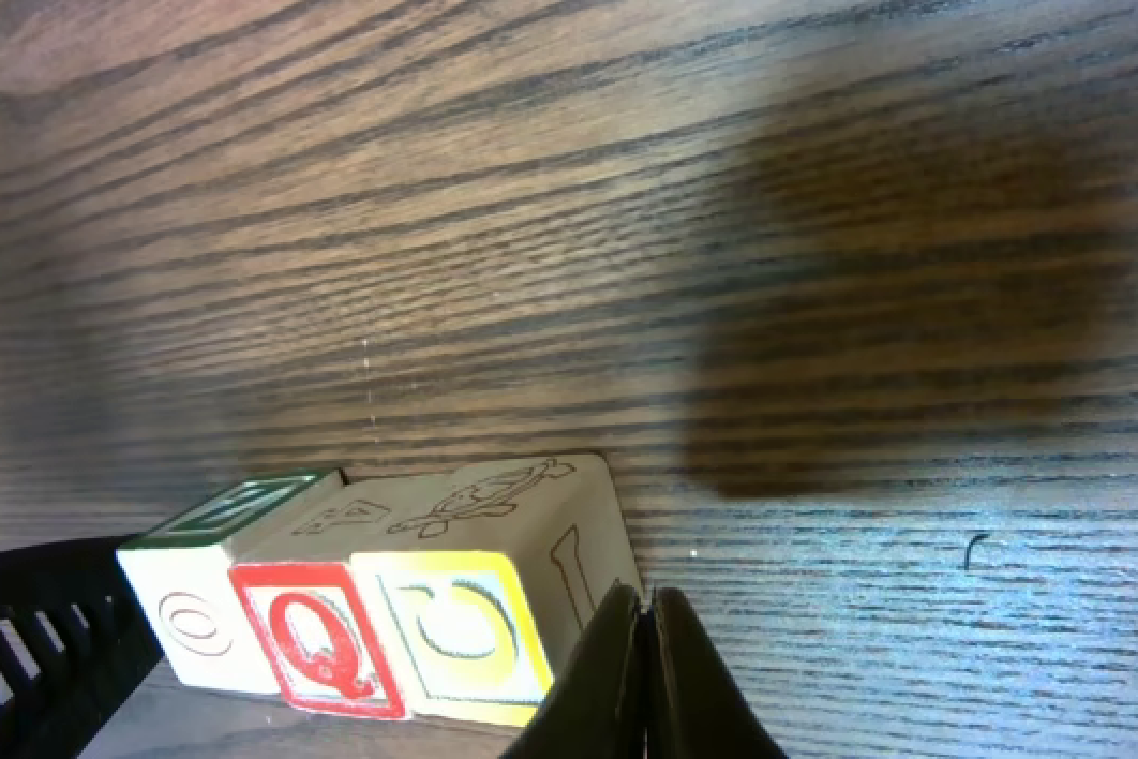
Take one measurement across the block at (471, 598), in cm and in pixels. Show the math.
Physical size ≈ 6.5 cm
Edge pixels: (255, 630), (636, 574)
Size in the image = √((636 − 255)² + (630 − 574)²) = 385 px
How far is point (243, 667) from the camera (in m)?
0.12
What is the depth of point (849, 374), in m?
0.10
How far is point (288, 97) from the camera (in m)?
0.12
